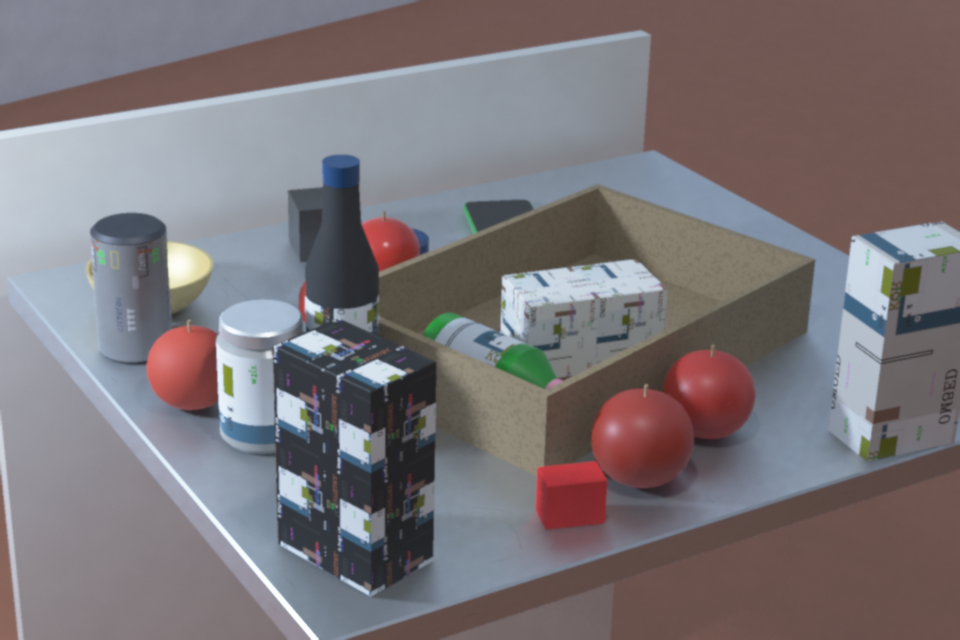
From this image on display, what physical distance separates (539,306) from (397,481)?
326 millimetres

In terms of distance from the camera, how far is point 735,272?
1.755 meters

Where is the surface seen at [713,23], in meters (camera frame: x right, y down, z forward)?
(0.680, -0.864, 5.360)

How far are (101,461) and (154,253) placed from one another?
45.2 centimetres

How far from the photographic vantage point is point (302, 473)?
1.329 m

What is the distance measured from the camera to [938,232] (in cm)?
149.0

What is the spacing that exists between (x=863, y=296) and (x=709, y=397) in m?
0.148

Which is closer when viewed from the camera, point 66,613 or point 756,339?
point 756,339

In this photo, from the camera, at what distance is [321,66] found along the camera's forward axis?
4.910 metres

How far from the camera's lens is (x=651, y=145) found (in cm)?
442.7

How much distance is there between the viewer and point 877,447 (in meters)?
1.508

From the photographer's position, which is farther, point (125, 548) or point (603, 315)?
point (125, 548)

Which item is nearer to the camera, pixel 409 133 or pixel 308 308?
pixel 308 308

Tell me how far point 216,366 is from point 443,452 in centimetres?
20.3

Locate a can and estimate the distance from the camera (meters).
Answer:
(130, 285), 1.598 meters

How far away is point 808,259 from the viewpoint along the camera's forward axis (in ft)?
5.561

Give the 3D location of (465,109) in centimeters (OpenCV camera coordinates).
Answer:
(-1.6, -23.4, 204.2)

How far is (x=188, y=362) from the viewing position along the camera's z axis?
1523 millimetres

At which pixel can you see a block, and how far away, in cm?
[571,495], 139.7 cm
